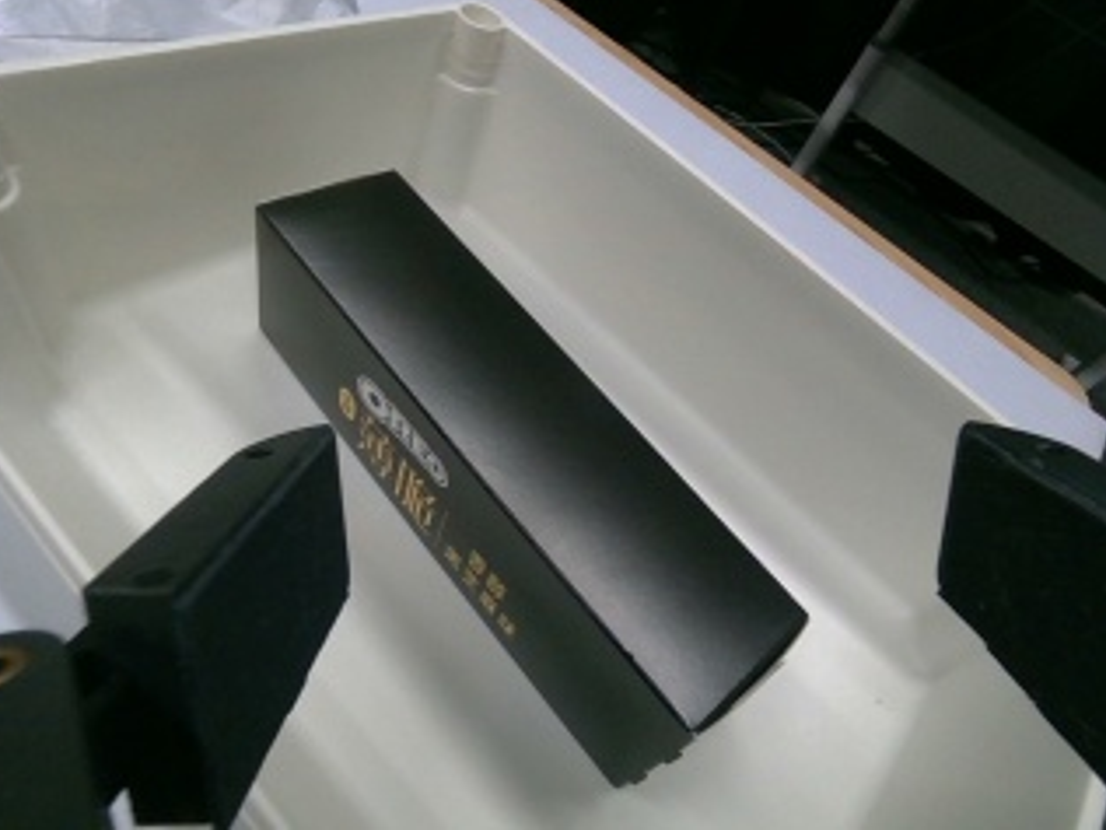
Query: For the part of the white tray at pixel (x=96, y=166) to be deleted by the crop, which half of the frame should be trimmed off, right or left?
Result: left
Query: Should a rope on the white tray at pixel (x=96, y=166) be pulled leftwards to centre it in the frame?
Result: no
